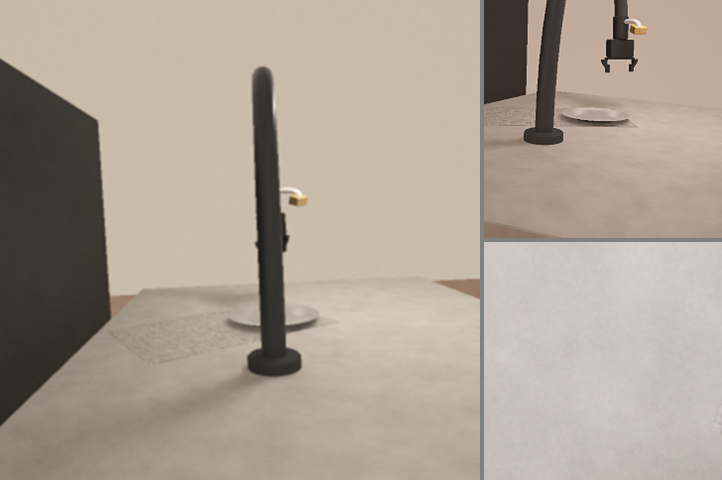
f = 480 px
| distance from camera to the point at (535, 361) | 29 cm. |
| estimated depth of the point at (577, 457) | 30 cm. |
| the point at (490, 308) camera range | 28 cm. |
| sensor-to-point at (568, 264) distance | 27 cm. |
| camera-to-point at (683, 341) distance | 26 cm. |
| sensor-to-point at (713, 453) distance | 27 cm. |
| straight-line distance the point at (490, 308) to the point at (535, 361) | 4 cm. |
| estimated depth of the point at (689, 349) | 26 cm. |
